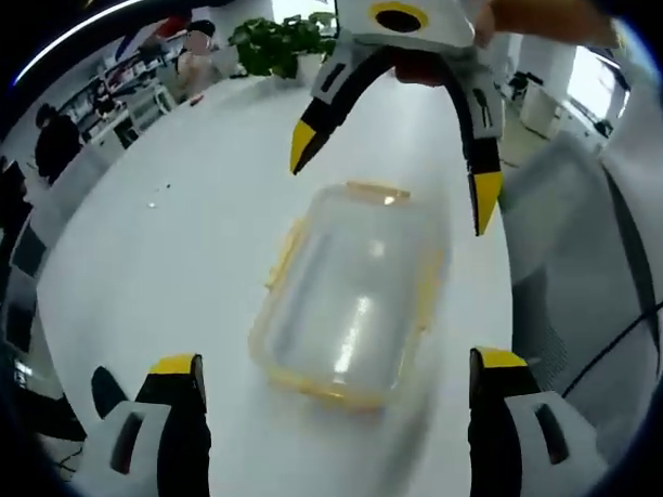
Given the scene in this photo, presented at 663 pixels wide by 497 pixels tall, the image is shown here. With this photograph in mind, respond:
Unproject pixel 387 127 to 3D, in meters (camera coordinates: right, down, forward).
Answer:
(0.115, -0.253, 0.422)

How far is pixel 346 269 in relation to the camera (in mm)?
246

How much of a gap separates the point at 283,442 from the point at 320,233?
9.19 inches

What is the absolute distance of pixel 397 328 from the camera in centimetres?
20.7

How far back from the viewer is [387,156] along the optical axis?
1.180 feet

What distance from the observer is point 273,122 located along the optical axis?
0.46 m

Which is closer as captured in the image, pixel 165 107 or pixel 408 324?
pixel 408 324

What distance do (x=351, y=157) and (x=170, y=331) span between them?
0.37 m

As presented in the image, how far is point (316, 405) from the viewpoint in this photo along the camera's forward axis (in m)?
0.17

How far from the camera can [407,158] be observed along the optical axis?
1.165 feet

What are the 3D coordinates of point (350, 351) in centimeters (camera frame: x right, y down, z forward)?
(1.7, 9.5, 19.8)

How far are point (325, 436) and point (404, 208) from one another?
28.0 cm

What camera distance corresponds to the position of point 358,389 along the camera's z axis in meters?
0.18

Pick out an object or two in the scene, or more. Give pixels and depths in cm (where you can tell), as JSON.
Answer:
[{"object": "white desk", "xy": [179, 237], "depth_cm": 29.1}, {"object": "clear plastic food container", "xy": [350, 295]}]

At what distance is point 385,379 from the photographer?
18.1cm

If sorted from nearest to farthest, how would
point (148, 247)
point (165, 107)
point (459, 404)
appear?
point (459, 404) < point (148, 247) < point (165, 107)

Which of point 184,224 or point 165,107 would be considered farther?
point 165,107

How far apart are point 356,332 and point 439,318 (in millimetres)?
86
